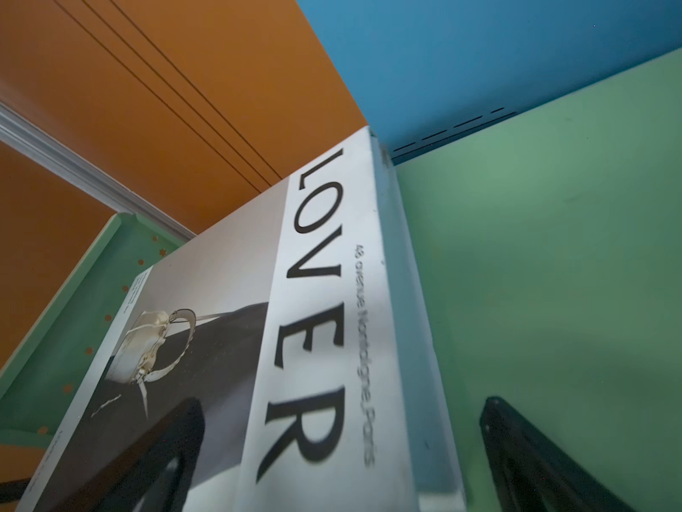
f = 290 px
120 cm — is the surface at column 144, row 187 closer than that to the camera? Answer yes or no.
yes
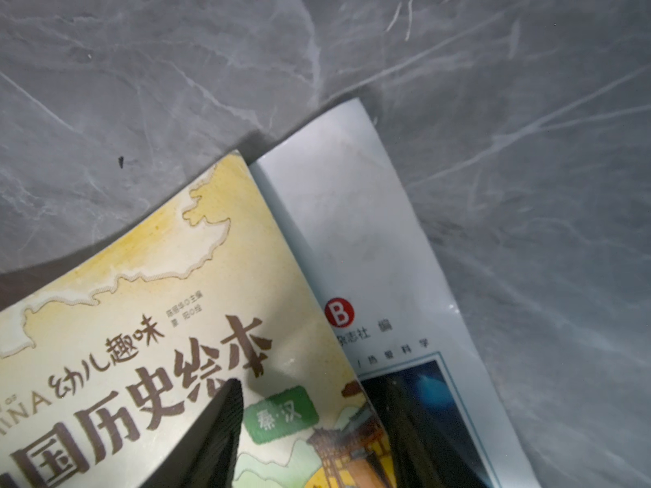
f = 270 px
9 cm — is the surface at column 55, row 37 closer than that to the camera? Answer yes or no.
no
